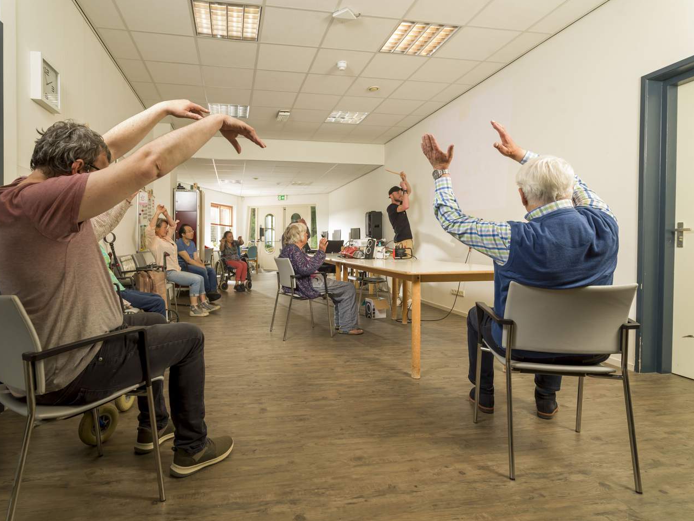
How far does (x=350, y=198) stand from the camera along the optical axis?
35.5 feet

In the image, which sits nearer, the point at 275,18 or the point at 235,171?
the point at 275,18

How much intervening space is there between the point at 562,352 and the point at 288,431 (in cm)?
126

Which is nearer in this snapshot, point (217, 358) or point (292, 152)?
point (217, 358)

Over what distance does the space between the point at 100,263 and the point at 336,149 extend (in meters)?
7.07

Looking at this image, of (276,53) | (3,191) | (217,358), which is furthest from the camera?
(276,53)

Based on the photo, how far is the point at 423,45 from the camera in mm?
4096

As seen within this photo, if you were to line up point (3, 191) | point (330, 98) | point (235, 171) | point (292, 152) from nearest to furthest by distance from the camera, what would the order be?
point (3, 191)
point (330, 98)
point (292, 152)
point (235, 171)

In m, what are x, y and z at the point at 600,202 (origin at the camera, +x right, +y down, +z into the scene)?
(1.10, -0.25, 1.77)

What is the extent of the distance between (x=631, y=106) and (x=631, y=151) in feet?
1.10

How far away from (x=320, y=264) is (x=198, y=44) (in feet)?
8.11

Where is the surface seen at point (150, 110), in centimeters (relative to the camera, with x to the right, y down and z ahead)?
(-78, -59, 161)

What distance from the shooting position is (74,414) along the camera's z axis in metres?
1.24

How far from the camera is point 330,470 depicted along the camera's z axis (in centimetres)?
163

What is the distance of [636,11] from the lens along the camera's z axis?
300 cm

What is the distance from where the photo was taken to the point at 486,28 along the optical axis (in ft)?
12.3

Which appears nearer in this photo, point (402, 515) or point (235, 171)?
point (402, 515)

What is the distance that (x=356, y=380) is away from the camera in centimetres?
270

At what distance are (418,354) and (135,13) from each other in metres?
3.62

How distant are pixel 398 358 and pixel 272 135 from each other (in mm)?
5475

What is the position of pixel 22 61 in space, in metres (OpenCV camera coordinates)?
(-2.01, -1.23, 2.53)

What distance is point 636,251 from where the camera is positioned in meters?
2.96

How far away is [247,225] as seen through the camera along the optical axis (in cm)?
1474
